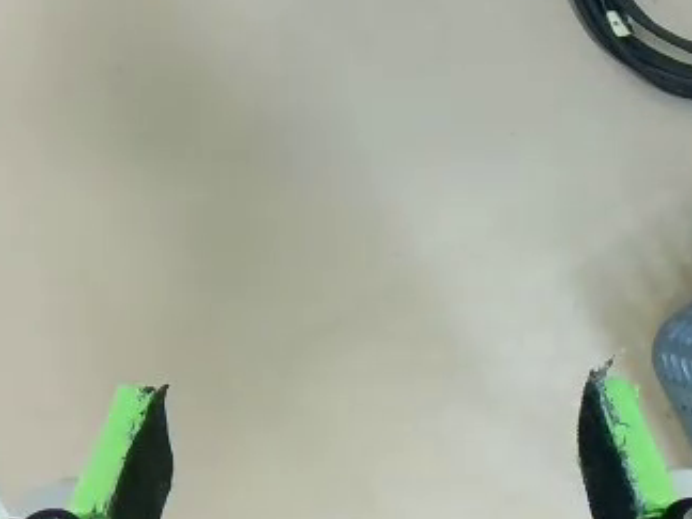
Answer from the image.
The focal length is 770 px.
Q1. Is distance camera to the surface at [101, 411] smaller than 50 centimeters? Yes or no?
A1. yes

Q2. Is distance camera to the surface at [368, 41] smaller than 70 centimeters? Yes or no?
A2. yes

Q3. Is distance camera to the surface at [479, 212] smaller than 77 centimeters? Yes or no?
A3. yes

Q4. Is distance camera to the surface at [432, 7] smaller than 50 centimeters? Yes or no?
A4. yes

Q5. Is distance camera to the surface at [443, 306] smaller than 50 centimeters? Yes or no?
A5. yes

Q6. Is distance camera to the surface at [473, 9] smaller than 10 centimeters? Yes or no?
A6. no

